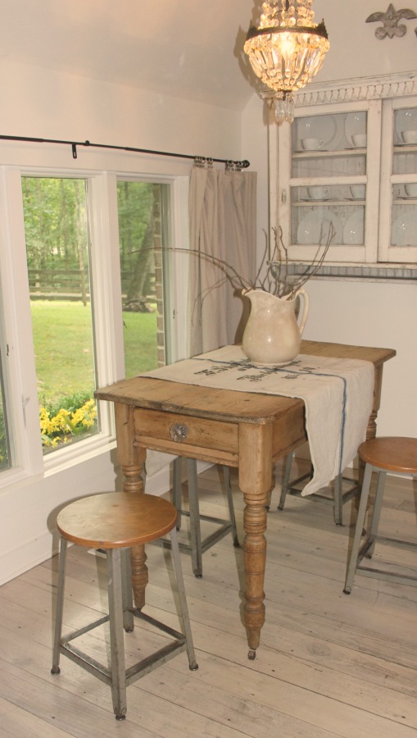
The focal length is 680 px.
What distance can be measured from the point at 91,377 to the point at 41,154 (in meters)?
1.15

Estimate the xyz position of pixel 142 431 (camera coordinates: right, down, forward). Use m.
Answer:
(-0.24, 0.23, 2.45)

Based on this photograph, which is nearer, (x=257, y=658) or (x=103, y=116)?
(x=257, y=658)

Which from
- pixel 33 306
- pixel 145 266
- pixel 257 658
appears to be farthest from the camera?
pixel 145 266

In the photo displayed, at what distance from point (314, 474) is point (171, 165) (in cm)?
199

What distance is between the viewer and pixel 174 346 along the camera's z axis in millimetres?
3992

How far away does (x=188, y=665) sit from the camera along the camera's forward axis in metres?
2.37

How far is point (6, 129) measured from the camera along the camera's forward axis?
2.69 m

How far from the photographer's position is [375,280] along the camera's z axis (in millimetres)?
3867

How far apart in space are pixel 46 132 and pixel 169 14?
86cm

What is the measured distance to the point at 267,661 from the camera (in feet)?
7.83

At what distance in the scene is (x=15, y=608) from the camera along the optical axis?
271cm

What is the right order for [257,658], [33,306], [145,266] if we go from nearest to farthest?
[257,658], [33,306], [145,266]

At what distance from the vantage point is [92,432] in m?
3.53

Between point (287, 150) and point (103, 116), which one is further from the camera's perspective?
point (287, 150)

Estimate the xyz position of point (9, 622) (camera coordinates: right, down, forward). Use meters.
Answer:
(-0.77, 0.97, 2.62)

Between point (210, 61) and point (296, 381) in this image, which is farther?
point (210, 61)

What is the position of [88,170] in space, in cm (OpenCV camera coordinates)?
(-56, -92, 315)

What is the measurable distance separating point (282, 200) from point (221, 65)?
795 mm

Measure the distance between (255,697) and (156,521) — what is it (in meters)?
0.68

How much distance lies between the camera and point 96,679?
2309 millimetres

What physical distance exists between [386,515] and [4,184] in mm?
2409

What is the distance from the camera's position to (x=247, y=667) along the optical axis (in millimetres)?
2354
